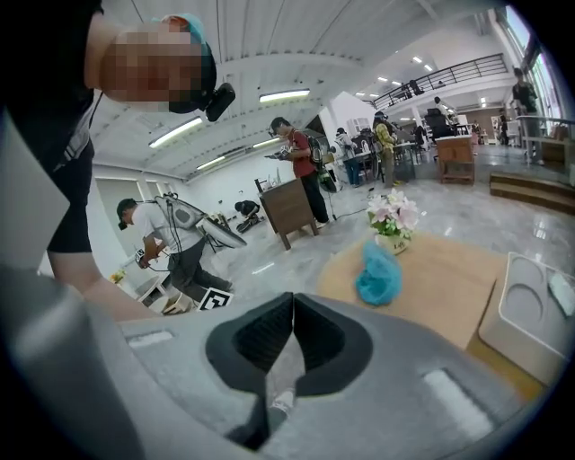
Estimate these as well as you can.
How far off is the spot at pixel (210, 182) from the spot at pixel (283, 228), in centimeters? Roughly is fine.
Roughly 443 centimeters in a straight line.
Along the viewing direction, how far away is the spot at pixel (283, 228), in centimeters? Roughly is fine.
It's 159 centimeters away.
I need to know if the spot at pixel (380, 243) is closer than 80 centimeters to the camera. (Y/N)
Y
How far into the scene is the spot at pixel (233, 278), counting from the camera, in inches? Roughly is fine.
That's 60 inches.
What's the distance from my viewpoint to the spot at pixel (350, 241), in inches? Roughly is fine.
53 inches, roughly.
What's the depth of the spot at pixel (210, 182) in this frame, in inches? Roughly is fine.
About 178 inches.
